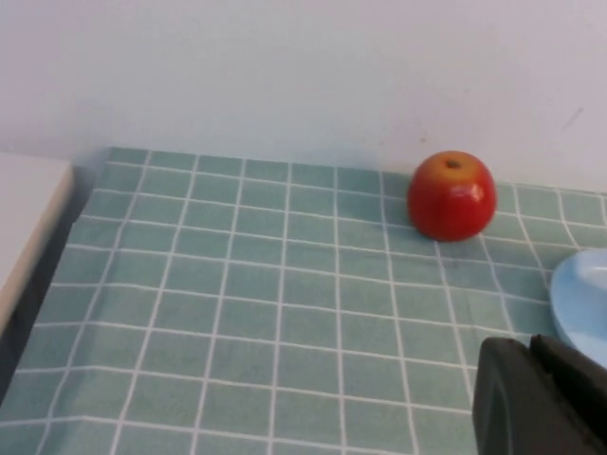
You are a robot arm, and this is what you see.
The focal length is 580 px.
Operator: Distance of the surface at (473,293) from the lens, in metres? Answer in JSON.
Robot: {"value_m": 0.538}
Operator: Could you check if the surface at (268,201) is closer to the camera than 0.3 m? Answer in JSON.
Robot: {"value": false}
